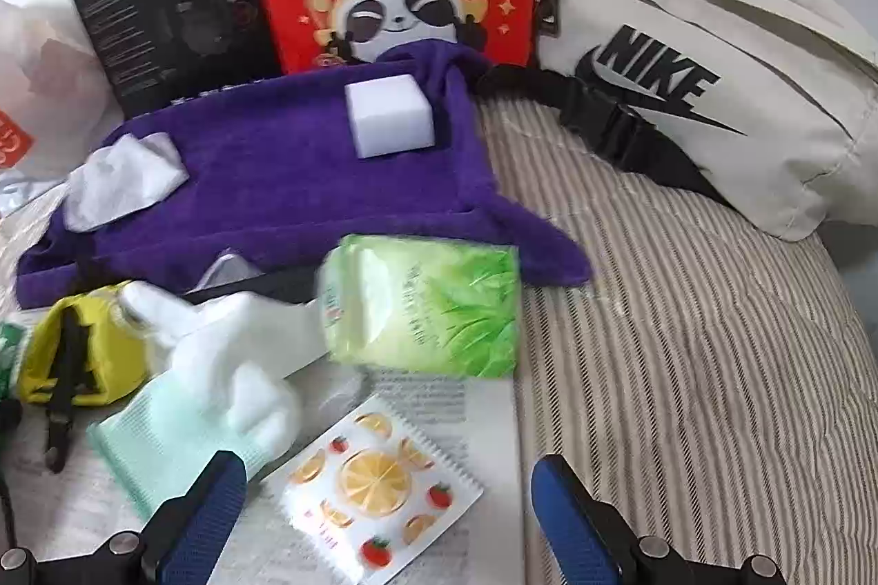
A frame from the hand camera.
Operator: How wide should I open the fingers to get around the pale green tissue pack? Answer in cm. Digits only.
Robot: 5.2
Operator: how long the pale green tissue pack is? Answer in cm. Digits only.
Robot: 7.8
